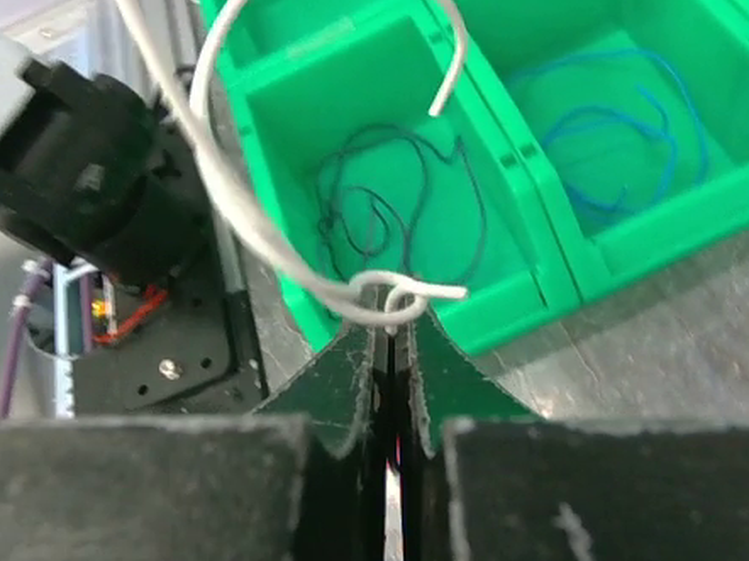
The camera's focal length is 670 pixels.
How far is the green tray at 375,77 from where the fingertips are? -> 25.2 centimeters
